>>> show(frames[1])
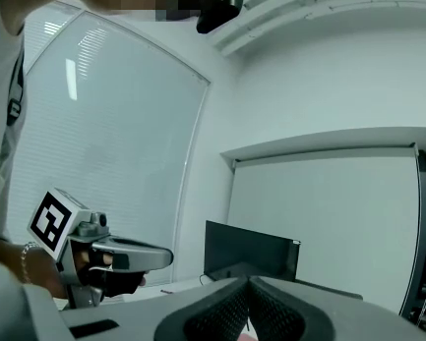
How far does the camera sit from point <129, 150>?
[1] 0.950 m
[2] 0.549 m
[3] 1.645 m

1

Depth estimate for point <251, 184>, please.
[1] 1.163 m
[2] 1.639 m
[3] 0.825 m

1

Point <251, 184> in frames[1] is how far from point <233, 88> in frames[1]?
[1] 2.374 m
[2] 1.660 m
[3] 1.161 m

3

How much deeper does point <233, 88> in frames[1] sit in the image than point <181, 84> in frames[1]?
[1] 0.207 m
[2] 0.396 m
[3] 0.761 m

2

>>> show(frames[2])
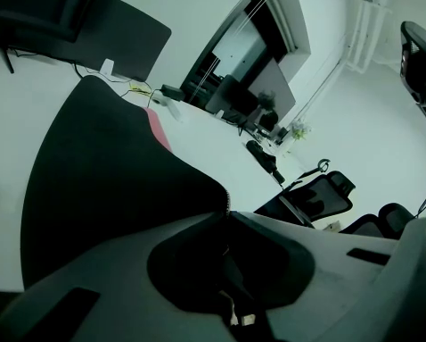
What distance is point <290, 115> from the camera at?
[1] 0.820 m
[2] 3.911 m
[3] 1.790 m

3

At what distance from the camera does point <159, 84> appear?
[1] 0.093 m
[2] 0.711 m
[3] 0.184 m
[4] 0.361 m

2

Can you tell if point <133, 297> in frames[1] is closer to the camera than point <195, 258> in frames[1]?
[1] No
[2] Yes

2

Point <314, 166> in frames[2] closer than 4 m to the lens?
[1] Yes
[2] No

1

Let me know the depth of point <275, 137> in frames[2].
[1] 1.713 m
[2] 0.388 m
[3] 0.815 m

1

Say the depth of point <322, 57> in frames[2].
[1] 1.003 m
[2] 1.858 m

1

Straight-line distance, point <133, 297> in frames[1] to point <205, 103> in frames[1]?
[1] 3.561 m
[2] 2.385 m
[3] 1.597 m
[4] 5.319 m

3

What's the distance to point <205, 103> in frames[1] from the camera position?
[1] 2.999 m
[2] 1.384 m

2

